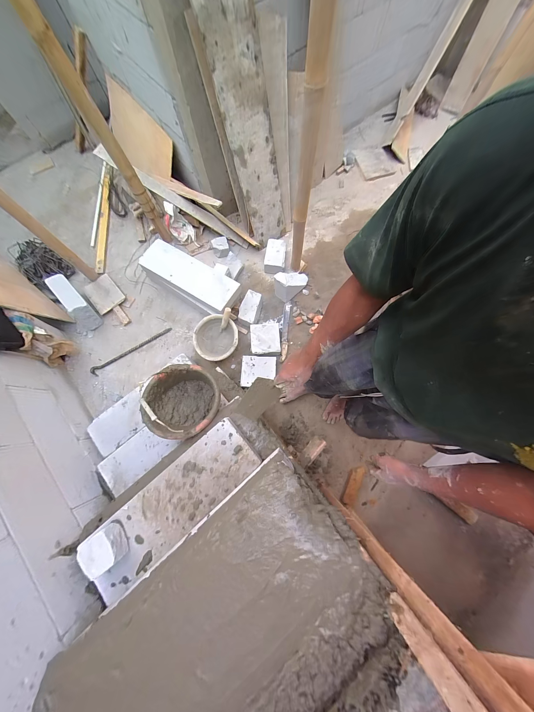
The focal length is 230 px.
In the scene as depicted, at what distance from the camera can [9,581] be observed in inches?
24.36

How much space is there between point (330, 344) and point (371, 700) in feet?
2.166

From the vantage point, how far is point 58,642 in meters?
0.612

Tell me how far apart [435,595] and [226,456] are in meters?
1.440

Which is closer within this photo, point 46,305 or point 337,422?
point 337,422

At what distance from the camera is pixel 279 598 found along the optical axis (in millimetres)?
538

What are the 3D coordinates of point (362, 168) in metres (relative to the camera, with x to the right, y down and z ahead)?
(0.790, -1.549, 1.896)

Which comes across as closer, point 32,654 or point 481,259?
point 481,259

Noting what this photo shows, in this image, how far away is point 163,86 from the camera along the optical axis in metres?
1.386

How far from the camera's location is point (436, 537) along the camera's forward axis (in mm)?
1315

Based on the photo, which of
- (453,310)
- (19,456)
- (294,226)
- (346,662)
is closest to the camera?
(453,310)

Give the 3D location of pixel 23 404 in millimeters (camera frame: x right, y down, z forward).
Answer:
(-1123, 226, 1057)

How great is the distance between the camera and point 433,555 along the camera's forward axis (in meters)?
1.291

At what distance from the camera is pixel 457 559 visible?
1266mm

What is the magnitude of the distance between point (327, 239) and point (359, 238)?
4.973 feet

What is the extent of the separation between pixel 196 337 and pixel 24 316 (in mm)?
959

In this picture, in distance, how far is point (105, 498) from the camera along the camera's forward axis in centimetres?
104.7

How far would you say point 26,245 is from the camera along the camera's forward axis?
1.779 meters

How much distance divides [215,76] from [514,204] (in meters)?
1.524

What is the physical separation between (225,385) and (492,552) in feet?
5.621

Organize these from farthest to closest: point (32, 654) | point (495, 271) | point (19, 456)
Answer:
point (19, 456)
point (32, 654)
point (495, 271)

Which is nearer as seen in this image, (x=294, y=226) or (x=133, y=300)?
(x=294, y=226)

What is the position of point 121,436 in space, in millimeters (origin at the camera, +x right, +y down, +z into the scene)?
(-772, 426, 1216)
